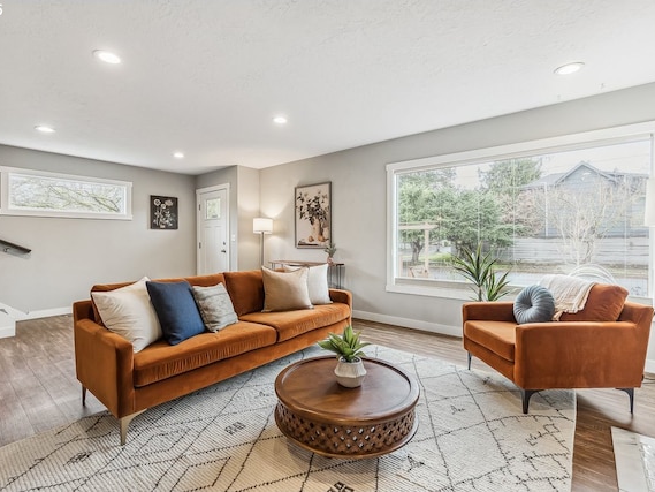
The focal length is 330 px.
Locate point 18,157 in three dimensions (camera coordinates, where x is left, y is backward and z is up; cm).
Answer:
(443, -455, 127)

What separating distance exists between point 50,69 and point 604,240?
5.02m

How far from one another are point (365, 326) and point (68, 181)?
16.7 ft

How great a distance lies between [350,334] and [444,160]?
2.95m

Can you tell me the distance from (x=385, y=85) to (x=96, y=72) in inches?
92.8

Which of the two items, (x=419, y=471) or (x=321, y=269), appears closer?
(x=419, y=471)

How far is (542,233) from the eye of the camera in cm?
348

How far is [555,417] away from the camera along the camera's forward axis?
2154mm

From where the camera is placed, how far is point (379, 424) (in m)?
1.54

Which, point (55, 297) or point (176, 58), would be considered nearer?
point (176, 58)

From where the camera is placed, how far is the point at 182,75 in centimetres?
261

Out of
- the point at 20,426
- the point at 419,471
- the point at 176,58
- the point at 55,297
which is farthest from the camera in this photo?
the point at 55,297

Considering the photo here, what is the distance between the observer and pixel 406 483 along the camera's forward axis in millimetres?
1566

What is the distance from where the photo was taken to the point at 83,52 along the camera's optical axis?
227cm

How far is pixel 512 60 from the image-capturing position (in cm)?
250

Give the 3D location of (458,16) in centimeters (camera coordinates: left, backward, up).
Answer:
(-79, -199, 138)

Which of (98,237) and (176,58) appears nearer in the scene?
(176,58)

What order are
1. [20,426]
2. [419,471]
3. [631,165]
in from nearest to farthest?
[419,471], [20,426], [631,165]

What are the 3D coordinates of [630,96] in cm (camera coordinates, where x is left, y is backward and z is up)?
(-270, -300, 134)

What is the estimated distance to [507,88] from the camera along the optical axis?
295 centimetres

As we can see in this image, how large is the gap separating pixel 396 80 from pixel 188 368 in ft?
8.92

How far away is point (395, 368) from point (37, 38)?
3.19m

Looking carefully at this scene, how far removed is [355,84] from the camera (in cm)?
284
